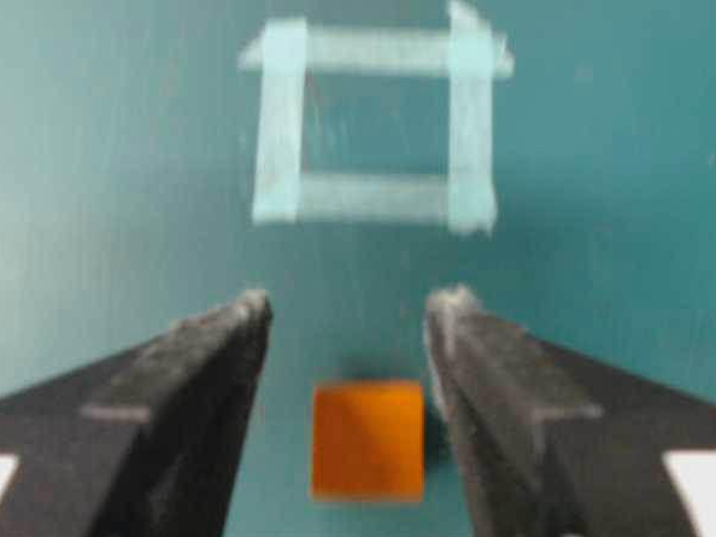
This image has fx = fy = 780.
Question: For the surface at column 339, row 261 and the small orange block at column 368, row 439, which is farther from the camera?
Answer: the surface at column 339, row 261

Question: From the viewpoint of this shot, is the surface at column 205, row 124 under 0.3 m away?
Answer: yep

Question: Which one is less deep in the scene, the surface at column 226, row 134 or the surface at column 373, row 535?
Answer: the surface at column 373, row 535

